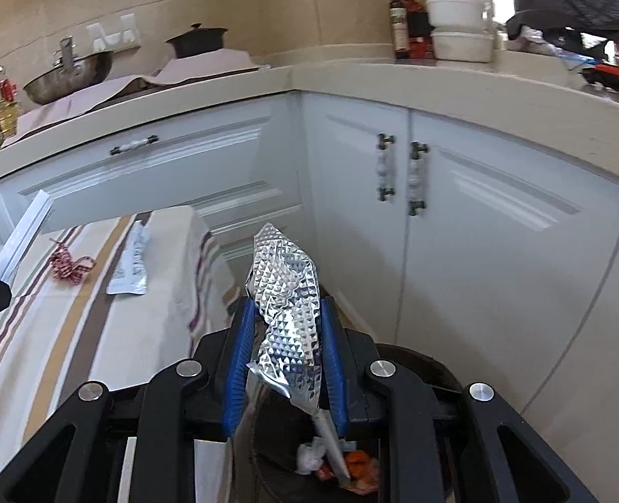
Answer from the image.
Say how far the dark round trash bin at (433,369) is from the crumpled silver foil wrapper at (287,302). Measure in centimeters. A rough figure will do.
~36 cm
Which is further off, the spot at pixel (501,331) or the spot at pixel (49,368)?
The spot at pixel (501,331)
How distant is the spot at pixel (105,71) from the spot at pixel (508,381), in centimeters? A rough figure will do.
~120 cm
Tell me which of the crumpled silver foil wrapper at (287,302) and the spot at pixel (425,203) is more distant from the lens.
The spot at pixel (425,203)
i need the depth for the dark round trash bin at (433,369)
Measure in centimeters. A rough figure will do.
~40 cm
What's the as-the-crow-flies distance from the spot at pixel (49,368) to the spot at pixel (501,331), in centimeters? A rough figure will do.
~55 cm
